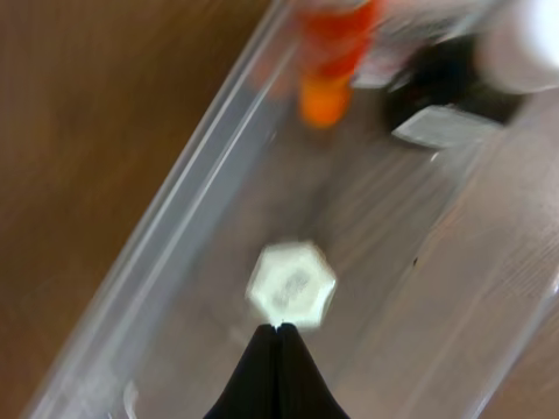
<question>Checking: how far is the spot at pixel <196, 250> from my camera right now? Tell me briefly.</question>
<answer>9.2 inches, roughly.</answer>
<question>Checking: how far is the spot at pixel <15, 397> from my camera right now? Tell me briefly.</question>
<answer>9.4 inches, roughly.</answer>
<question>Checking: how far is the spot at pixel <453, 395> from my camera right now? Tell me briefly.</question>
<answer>9.0 inches, roughly.</answer>
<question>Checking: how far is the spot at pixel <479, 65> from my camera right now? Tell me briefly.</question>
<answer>5.3 inches, roughly.</answer>
